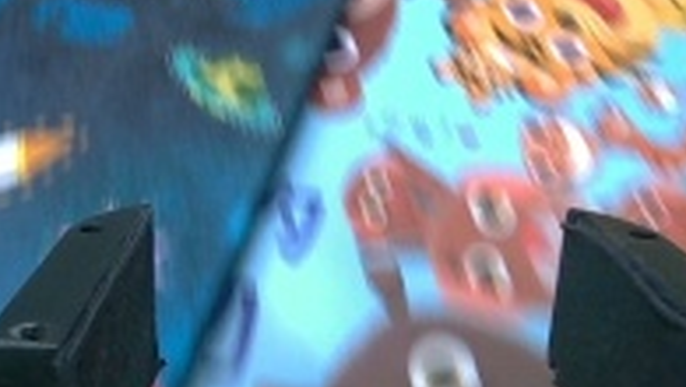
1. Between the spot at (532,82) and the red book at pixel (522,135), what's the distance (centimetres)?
1.5 centimetres
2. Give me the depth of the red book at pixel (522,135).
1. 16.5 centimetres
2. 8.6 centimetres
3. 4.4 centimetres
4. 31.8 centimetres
1
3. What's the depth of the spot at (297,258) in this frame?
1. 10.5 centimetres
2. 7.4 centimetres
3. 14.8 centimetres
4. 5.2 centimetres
3
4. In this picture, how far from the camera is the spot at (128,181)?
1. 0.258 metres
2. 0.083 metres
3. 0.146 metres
3
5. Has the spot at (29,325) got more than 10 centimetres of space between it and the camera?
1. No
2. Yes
1
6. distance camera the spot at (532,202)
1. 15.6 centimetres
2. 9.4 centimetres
1
